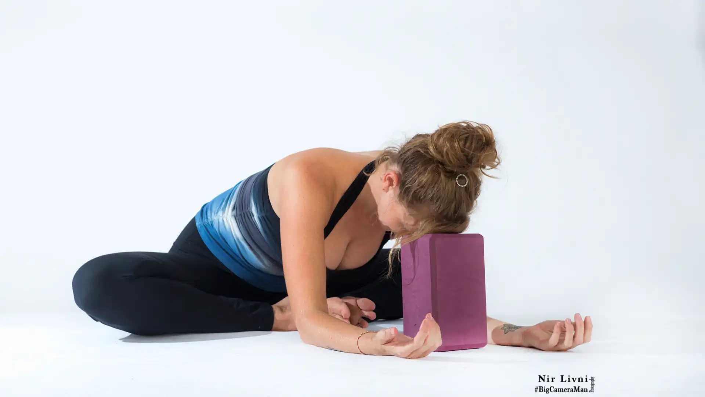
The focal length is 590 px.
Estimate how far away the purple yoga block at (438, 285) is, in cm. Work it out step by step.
Edge pixels: (443, 233), (443, 351)
Real span: about 30.3 cm
Span in pixels = 351 - 233 = 118 px
Depth = focal length * real span / span in pixels = 590 * 30.3 / 118 = 151.5 cm
